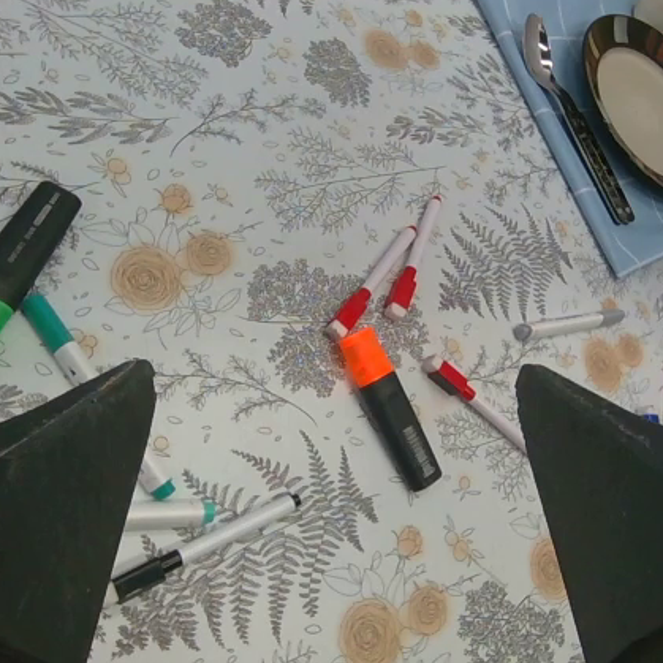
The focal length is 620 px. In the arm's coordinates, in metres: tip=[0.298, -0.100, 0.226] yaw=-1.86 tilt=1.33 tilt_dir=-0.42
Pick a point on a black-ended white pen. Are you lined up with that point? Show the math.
Black-ended white pen: at (147, 573)
Going straight down, the gripper lands at: (145, 480)
Offset right in the picture: about 0.005 m
Offset up in the picture: about -0.043 m
Picture right, in the arm's axes = (cos(yaw), sin(yaw)) = (cos(-1.86), sin(-1.86)) = (-0.285, -0.958)
Picture up, in the arm's axes = (-sin(yaw), cos(yaw)) = (0.958, -0.285)
Move = offset right * picture right + offset up * picture up = 0.005 * (-0.285, -0.958) + (-0.043) * (0.958, -0.285) = (-0.043, 0.007) m
Target = tip + move = (0.298, -0.100) + (-0.043, 0.007) = (0.255, -0.093) m
Length of the move = sqrt((-0.043)^2 + 0.007^2) = 0.044 m
Lined up (within 0.02 m)? 0.044 >= 0.02, so no
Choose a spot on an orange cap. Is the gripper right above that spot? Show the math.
Orange cap: at (369, 363)
Going straight down, the gripper lands at: (145, 480)
Offset right in the picture: about 0.121 m
Offset up in the picture: about 0.077 m
Picture right, in the arm's axes = (cos(yaw), sin(yaw)) = (cos(-1.86), sin(-1.86)) = (-0.285, -0.958)
Picture up, in the arm's axes = (-sin(yaw), cos(yaw)) = (0.958, -0.285)
Move = offset right * picture right + offset up * picture up = 0.121 * (-0.285, -0.958) + 0.077 * (0.958, -0.285) = (0.039, -0.138) m
Target = tip + move = (0.298, -0.100) + (0.039, -0.138) = (0.337, -0.238) m
Length of the move = sqrt(0.039^2 + (-0.138)^2) = 0.143 m
Lined up (within 0.02 m)? 0.143 >= 0.02, so no
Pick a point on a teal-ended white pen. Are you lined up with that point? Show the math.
Teal-ended white pen: at (38, 310)
Going straight down, the gripper lands at: (145, 480)
Offset right in the picture: about -0.066 m
Offset up in the picture: about 0.077 m
Picture right, in the arm's axes = (cos(yaw), sin(yaw)) = (cos(-1.86), sin(-1.86)) = (-0.285, -0.958)
Picture up, in the arm's axes = (-sin(yaw), cos(yaw)) = (0.958, -0.285)
Move = offset right * picture right + offset up * picture up = -0.066 * (-0.285, -0.958) + 0.077 * (0.958, -0.285) = (0.093, 0.041) m
Target = tip + move = (0.298, -0.100) + (0.093, 0.041) = (0.391, -0.059) m
Length of the move = sqrt(0.093^2 + 0.041^2) = 0.102 m
Lined up (within 0.02 m)? 0.102 >= 0.02, so no
